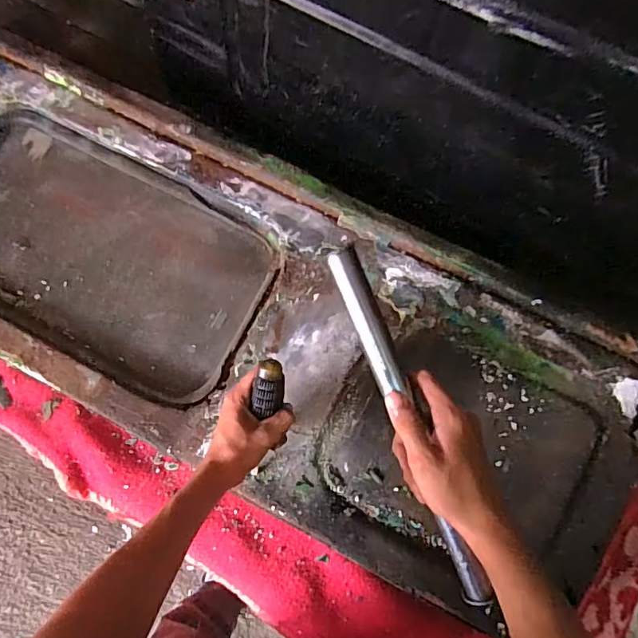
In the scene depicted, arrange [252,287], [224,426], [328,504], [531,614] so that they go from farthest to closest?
[252,287] → [328,504] → [224,426] → [531,614]

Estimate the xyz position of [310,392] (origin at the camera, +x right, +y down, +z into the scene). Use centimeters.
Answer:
(-1.3, 9.2, 59.3)

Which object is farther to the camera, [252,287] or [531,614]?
[252,287]

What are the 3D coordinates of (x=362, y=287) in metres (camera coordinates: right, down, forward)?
(0.032, -0.023, 0.422)

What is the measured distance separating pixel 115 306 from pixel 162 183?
17.0 centimetres

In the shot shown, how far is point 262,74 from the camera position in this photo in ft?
2.008

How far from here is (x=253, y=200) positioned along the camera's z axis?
0.642 meters

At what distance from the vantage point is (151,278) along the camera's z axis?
2.024ft

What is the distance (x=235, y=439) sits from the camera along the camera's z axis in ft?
1.573

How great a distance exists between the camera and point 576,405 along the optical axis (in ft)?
2.019

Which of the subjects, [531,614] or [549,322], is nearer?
[531,614]

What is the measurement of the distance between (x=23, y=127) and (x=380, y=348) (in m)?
0.572

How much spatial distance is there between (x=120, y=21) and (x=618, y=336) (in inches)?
31.54

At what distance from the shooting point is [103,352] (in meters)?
0.578

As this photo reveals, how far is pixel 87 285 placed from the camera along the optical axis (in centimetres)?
60.4

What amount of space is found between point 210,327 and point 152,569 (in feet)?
1.020

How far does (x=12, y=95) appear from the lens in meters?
0.640

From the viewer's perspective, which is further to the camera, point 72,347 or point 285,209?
point 285,209

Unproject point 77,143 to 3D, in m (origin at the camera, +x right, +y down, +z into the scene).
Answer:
(-0.323, -0.231, 0.643)

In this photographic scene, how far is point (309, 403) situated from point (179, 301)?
211mm

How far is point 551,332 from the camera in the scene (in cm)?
63.8

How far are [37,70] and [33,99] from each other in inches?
1.44

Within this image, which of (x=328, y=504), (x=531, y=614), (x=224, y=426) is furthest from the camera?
(x=328, y=504)
